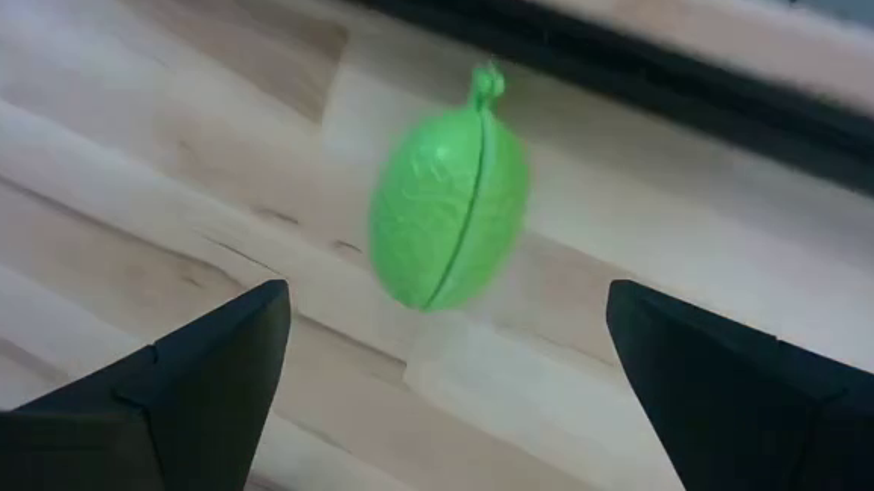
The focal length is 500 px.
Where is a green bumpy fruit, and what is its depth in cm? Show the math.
Location: (451, 194)
Opposite edges: (396, 300), (496, 120)
Apparent size = √((496 - 396)² + (300 - 120)²) = 206 px
Real size ≈ 6.5 cm
Depth = focal length · real size / apparent size = 500 · 6.5 / 206 = 15.8 cm
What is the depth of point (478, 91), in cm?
15.7
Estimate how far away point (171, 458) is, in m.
0.062
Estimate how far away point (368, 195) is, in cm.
19.8
